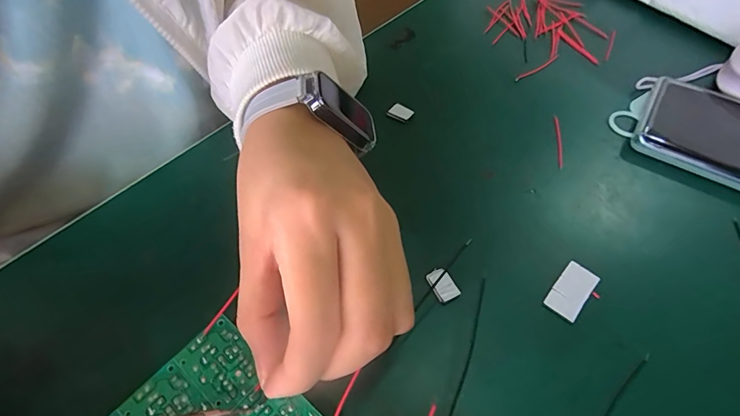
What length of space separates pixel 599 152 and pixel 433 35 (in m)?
0.160

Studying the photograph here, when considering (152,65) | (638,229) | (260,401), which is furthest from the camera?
(152,65)

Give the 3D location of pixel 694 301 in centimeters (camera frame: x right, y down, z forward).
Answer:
(15.5, 4.5, 19.1)

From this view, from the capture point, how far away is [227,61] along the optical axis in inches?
9.11

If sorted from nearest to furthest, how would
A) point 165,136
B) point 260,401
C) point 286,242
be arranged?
1. point 286,242
2. point 260,401
3. point 165,136

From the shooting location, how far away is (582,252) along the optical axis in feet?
0.683

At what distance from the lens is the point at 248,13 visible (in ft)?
0.704

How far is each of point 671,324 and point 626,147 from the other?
4.55 inches

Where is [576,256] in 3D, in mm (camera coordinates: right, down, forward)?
(108, 26, 207)

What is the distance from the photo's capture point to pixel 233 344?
172 mm

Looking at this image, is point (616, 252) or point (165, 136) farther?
point (165, 136)

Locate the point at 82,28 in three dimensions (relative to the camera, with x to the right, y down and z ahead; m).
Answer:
(-0.157, -0.098, 0.218)

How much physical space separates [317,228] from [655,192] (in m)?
0.210

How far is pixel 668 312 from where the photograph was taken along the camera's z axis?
0.189 meters

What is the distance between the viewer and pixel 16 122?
22.1cm

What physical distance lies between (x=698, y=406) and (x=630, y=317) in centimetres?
4.1

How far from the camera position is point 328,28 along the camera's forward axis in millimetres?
233

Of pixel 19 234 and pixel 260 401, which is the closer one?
pixel 260 401

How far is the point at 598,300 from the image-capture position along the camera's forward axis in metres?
0.196

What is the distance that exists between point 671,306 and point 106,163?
1.128ft

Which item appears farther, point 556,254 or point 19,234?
point 19,234

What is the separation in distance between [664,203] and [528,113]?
0.098 metres

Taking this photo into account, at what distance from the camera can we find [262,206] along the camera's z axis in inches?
5.88
